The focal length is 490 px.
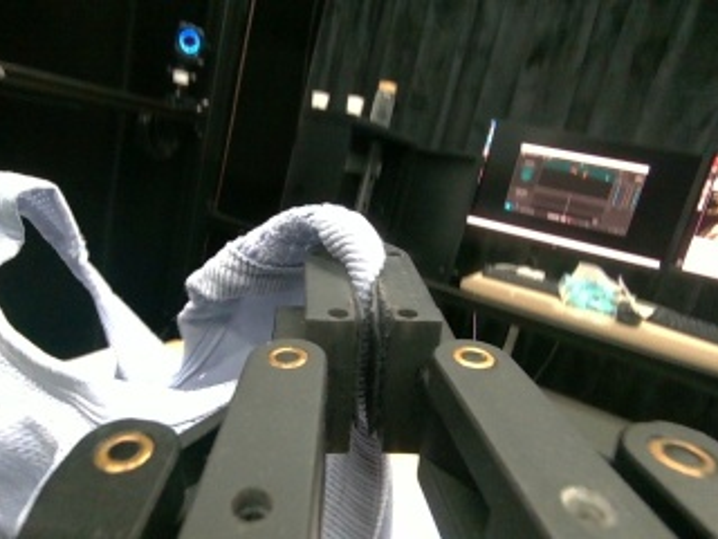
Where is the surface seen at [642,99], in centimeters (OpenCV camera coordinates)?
(103.0, -61.9, 187.4)

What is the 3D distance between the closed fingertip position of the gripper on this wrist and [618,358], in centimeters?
116.0

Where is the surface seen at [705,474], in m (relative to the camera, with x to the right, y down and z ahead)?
(0.037, 0.022, 0.056)

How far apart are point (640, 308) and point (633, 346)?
1.461 feet

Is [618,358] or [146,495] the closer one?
[146,495]

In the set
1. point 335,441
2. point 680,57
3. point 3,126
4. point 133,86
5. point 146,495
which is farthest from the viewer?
point 680,57

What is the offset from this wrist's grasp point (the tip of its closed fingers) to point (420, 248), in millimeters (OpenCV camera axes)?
(222, -84, 1703)

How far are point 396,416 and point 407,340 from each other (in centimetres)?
1.4

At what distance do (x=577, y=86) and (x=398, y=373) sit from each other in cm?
215.4

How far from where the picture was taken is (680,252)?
1516mm

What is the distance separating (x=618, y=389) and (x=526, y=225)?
2.069 feet

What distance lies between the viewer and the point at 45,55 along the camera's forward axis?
44.46 inches

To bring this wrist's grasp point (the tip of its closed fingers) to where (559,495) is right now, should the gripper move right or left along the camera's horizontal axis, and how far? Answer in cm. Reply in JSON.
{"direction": "right", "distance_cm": 2.1}

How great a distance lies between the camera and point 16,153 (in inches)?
44.53

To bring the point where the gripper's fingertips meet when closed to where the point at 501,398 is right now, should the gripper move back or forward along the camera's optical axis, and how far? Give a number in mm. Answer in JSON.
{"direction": "back", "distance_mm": 48}

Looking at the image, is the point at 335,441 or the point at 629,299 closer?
the point at 335,441

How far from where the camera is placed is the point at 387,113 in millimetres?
2086

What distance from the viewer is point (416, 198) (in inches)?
72.84

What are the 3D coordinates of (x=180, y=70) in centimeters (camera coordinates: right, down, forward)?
(-55.6, -61.9, 146.8)

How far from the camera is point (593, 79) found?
75.48 inches

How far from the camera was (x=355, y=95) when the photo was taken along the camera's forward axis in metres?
2.21

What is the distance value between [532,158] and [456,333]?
64.8 cm

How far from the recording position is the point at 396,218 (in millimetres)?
1914

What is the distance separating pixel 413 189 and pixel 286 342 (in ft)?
6.01

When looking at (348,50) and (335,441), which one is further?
(348,50)

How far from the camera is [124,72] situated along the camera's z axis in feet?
4.38

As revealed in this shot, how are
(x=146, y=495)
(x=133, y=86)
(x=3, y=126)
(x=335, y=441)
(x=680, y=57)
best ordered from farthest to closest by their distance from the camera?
(x=680, y=57) → (x=133, y=86) → (x=3, y=126) → (x=335, y=441) → (x=146, y=495)
